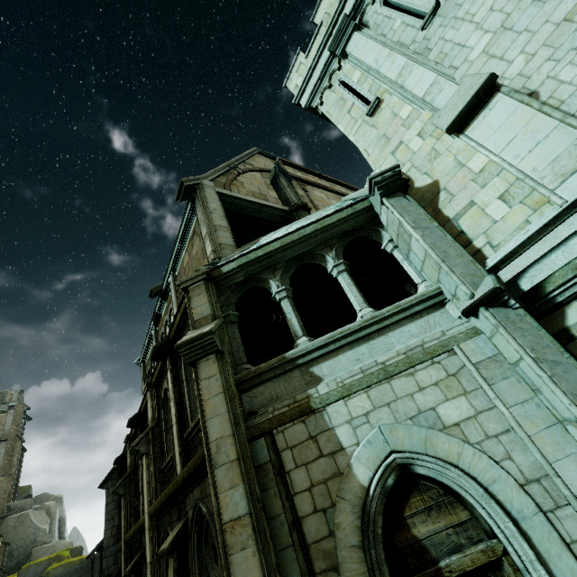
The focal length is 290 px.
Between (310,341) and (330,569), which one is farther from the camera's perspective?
(310,341)

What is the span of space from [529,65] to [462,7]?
2.44 m

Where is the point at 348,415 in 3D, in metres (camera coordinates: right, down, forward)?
(0.93, 1.96, 4.45)

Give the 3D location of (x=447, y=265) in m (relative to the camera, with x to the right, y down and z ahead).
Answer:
(2.66, -0.38, 4.82)

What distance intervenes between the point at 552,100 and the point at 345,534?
22.8ft

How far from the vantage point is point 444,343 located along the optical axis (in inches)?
182

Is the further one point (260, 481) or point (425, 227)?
point (425, 227)

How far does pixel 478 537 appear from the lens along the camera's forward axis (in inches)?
138

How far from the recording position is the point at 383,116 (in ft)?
24.5

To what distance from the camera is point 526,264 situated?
4.23 meters

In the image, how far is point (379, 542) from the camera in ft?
11.8

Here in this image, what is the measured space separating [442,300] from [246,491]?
437cm

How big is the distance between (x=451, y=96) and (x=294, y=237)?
4214 millimetres

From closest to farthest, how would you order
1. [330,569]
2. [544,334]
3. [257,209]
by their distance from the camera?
[330,569] < [544,334] < [257,209]

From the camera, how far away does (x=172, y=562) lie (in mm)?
5316

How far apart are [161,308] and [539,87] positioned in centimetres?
1531

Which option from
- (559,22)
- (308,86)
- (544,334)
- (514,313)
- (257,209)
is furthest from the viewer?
(257,209)

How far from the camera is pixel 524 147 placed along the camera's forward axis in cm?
436

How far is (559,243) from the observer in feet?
13.3

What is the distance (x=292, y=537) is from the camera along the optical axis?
12.4 ft

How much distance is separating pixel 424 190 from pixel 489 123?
1594 millimetres

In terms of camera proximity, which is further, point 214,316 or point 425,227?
point 214,316

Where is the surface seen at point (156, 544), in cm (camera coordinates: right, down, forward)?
(-324, 630, 708)
